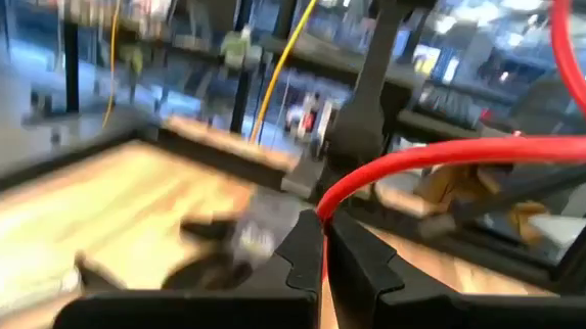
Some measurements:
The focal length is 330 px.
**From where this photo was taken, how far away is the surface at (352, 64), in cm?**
87.2 cm

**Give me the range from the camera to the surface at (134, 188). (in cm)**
46.1 cm

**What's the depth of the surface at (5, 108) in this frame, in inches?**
95.1 in

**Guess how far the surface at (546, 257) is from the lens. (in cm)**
52.6 cm

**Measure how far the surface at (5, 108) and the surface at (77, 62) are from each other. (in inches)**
24.3 in

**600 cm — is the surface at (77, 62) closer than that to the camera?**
yes

